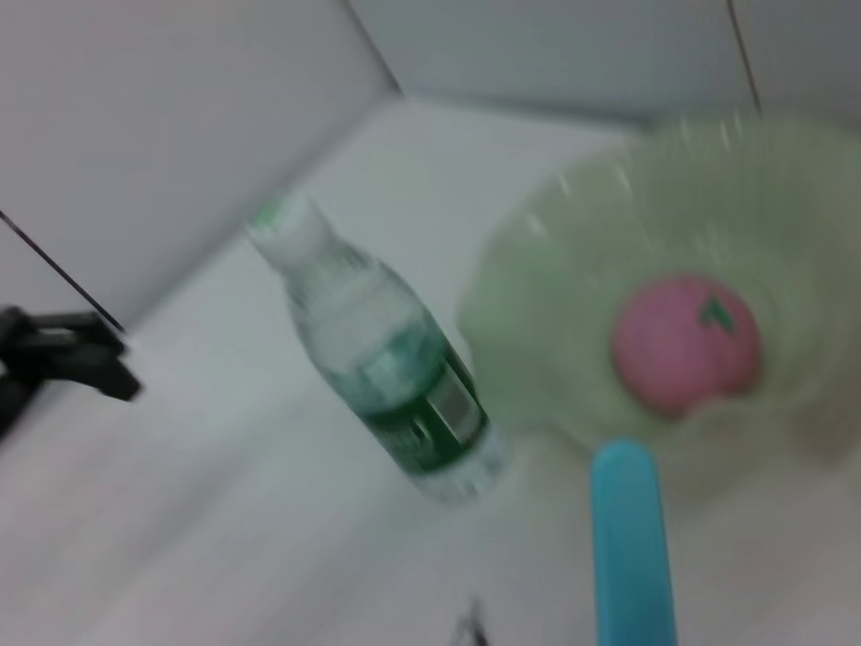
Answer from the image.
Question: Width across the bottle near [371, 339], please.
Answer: ~2.2 inches

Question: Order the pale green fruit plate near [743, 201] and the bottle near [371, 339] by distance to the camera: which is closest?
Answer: The bottle

